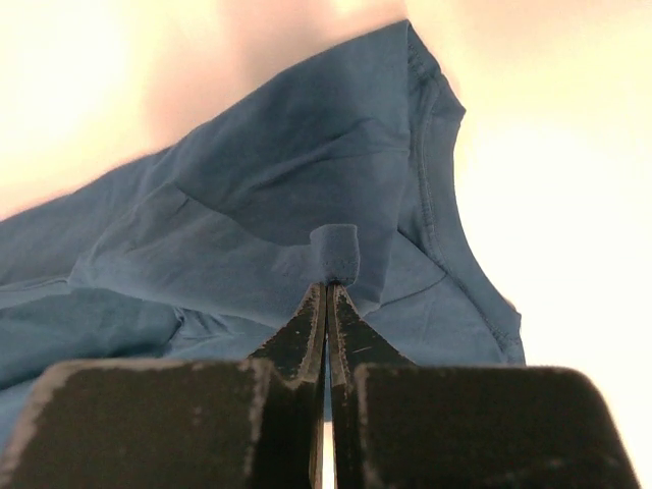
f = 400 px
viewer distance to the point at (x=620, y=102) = 0.226 metres
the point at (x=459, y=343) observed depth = 0.275 metres
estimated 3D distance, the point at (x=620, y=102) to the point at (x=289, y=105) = 0.191 metres
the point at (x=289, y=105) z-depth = 0.238 metres
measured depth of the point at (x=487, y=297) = 0.265 metres
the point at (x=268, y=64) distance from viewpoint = 0.262 metres
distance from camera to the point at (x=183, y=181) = 0.242 metres
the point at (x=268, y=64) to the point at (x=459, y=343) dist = 0.229 metres
